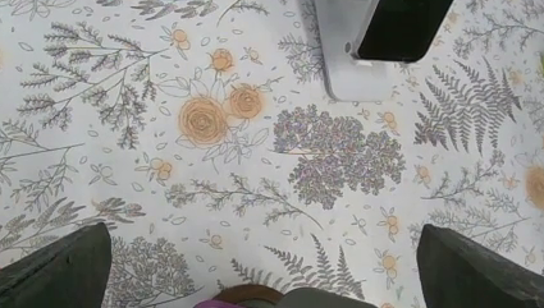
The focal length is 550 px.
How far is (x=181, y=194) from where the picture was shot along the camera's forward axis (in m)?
0.410

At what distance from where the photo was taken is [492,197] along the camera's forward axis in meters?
0.539

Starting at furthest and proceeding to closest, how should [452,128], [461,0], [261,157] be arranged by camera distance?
[461,0] > [452,128] > [261,157]

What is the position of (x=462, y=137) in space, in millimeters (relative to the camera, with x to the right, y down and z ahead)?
(187, -16, 542)

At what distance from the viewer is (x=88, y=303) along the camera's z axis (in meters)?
0.131

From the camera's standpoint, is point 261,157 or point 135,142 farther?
point 261,157

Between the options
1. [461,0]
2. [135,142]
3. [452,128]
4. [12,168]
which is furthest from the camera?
[461,0]

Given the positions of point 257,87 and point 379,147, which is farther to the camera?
point 379,147

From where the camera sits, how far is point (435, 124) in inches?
20.91

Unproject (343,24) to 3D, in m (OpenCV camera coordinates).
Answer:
(0.065, -0.117, 0.504)

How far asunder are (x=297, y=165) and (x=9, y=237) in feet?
0.729

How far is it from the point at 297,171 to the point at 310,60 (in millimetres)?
103

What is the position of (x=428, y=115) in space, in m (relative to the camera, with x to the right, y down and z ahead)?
(0.150, -0.037, 0.530)

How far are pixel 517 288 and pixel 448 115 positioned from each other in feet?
1.537

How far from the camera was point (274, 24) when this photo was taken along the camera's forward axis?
0.481 m

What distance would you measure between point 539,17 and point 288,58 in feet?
1.124

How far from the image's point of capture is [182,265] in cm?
39.7

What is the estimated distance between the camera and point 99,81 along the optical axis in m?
0.405

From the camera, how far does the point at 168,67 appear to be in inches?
16.95

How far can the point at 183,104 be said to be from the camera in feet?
1.406

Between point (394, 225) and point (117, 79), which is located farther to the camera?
point (394, 225)

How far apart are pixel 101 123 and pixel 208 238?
0.375 ft

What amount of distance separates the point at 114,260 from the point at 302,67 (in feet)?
0.744
